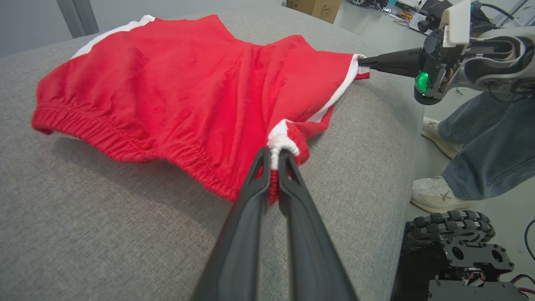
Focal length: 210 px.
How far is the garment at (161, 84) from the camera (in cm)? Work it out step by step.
Physical span ≈ 21.4 cm
Endpoints: (73, 56), (316, 134)
Apparent span = √((316 − 73)² + (134 − 56)²) = 255 px
Depth = focal length × physical span / apparent span = 210 × 21.4 / 255 = 17.6 cm
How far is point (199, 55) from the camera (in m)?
0.20
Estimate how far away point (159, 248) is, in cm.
11.2
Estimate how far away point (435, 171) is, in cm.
69.4
